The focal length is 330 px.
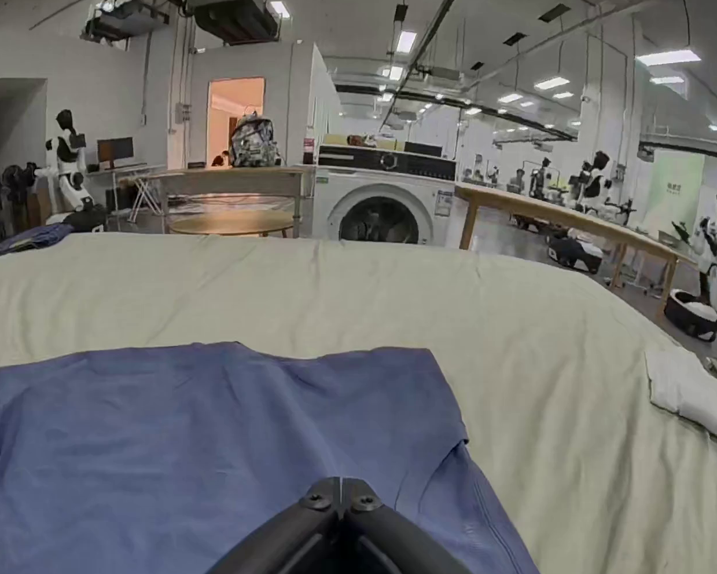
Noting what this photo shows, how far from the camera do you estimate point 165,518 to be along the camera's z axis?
0.162 meters

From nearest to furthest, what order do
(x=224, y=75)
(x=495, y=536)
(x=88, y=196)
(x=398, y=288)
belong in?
(x=495, y=536)
(x=398, y=288)
(x=88, y=196)
(x=224, y=75)

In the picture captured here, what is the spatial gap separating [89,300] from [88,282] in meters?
0.099

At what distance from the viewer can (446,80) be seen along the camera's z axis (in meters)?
6.839

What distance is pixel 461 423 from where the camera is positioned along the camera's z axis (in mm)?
275

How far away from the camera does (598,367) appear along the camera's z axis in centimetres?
40.0

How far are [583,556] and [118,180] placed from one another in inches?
239.60

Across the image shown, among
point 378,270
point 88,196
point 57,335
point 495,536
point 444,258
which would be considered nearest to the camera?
point 495,536

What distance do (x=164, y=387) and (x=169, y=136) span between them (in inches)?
249.57

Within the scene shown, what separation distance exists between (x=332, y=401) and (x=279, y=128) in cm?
635.0

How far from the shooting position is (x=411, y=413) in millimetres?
283

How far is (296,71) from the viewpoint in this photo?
5298 millimetres

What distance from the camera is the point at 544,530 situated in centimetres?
17.9

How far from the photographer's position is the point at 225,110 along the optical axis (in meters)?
5.987

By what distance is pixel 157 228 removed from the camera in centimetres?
357.5

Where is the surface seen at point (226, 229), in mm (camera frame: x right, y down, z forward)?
(-646, -299, 1541)

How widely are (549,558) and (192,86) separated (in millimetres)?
7387

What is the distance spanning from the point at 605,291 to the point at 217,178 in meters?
1.587

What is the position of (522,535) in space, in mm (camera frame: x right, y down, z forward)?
(128, 178, 177)

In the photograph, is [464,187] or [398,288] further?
[464,187]

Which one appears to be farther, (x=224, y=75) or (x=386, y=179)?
(x=224, y=75)

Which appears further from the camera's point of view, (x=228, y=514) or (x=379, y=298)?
(x=379, y=298)

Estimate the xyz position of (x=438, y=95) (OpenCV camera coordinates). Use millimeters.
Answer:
(1938, -4616, 7014)
